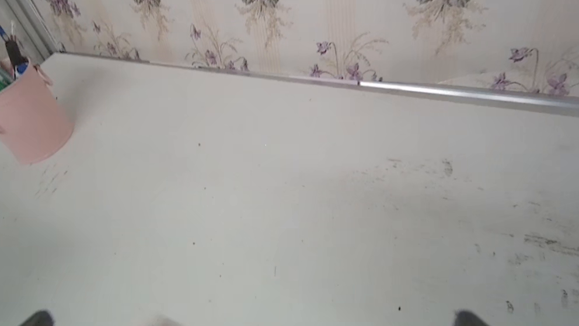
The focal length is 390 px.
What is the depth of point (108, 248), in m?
0.428
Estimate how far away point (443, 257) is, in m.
0.338
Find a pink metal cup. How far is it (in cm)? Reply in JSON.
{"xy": [23, 115], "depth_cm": 54.9}
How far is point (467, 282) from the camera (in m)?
0.320
